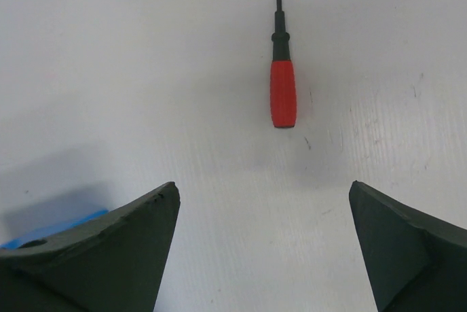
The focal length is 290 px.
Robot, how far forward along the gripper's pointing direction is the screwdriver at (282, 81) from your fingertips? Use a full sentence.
Ignoring sideways offset, the screwdriver at (282, 81) is ahead of the fingertips along the tool axis by 5.2 inches.
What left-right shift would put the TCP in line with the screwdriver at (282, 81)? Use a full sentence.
The left-right offset of the screwdriver at (282, 81) with respect to the end effector is 0.6 inches right.
